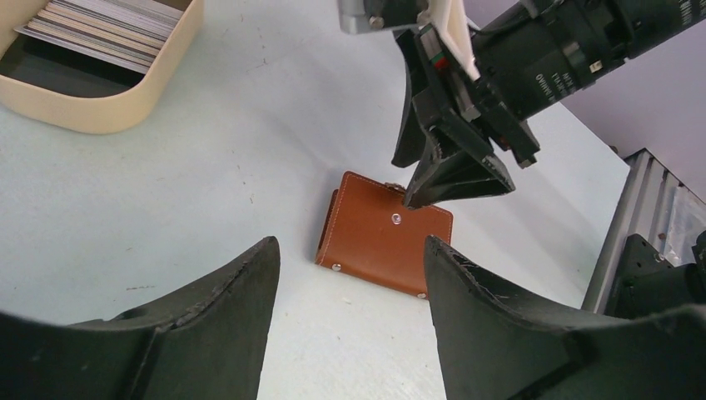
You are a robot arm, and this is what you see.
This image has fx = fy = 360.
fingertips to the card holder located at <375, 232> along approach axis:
7.9 centimeters
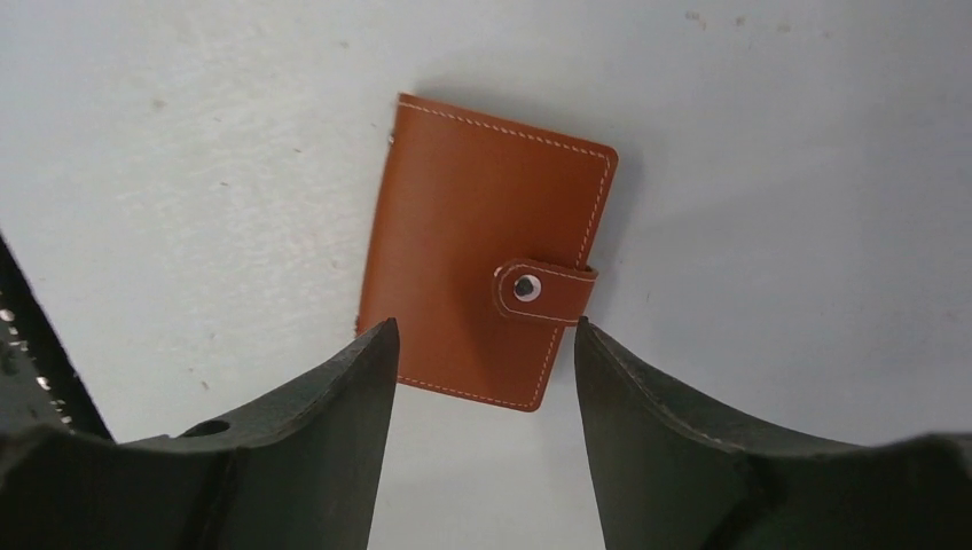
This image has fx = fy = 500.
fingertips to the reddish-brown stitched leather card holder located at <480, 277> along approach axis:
3.0 centimeters
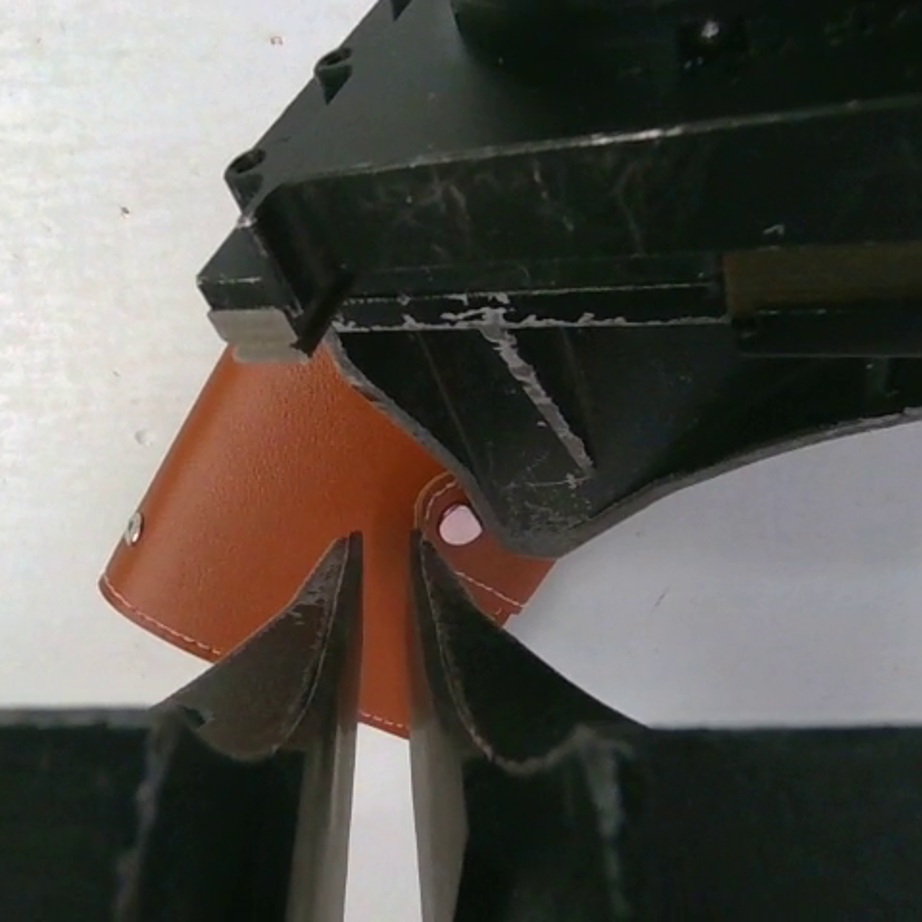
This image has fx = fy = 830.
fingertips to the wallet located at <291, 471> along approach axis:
1.9 centimeters
